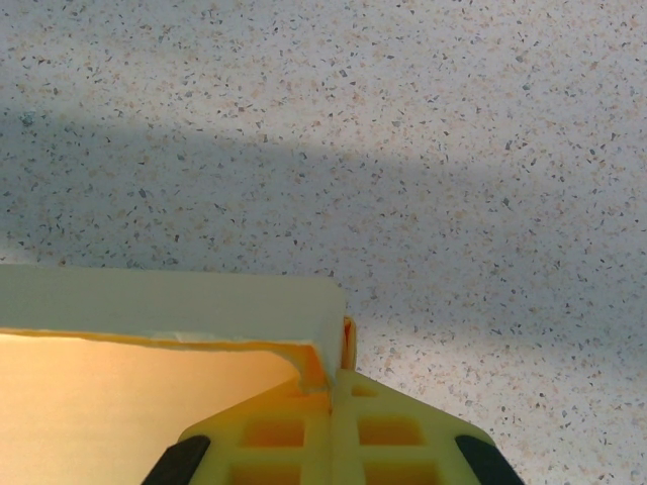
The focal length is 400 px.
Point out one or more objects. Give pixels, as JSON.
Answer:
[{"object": "box", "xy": [121, 404]}]

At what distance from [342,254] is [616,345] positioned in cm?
15.0

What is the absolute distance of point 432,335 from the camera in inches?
7.84

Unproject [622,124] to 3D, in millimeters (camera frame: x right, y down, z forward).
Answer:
(167, -69, 220)

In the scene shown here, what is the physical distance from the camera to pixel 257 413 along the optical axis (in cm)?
7.1

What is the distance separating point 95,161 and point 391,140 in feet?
0.508

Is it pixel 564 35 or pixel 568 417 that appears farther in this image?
pixel 564 35

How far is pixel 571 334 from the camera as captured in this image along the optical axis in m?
0.203

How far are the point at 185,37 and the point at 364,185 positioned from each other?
127 mm

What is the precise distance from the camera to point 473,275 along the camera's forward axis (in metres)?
0.204

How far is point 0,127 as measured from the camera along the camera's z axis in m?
0.202

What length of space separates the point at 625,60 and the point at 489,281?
0.506 ft

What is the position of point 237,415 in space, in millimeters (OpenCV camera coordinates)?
(-16, 30, 70)

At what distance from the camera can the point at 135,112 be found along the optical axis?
0.207 metres

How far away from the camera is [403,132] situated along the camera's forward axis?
213 millimetres

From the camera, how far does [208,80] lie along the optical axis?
0.211 metres

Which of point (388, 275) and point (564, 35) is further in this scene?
point (564, 35)
